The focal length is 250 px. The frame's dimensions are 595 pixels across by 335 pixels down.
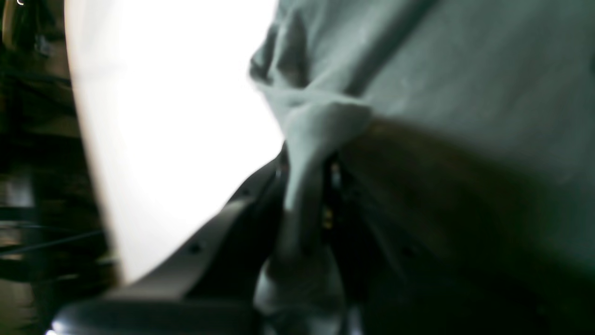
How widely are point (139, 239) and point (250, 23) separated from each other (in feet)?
1.275

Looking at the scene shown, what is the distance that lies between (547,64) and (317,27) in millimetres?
122

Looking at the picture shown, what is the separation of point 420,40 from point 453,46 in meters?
0.016

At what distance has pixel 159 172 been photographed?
360mm

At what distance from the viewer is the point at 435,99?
0.428 ft

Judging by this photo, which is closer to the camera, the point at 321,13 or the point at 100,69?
the point at 321,13

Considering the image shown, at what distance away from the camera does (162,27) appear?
1.141 feet

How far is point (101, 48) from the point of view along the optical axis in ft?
1.647

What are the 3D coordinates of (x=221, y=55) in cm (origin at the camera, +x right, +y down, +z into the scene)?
(-8.4, -11.9, 26.0)

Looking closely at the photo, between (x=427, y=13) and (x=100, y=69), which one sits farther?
(x=100, y=69)

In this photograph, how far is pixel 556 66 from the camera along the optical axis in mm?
103

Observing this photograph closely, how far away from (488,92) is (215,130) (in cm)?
23.7

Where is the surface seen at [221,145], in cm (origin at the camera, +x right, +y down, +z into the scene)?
(-8.4, -2.6, 26.4)

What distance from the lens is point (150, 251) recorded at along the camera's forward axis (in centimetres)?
38.7

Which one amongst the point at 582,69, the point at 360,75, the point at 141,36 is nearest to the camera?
the point at 582,69

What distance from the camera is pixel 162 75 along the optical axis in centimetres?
35.0

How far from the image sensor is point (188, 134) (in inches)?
12.09
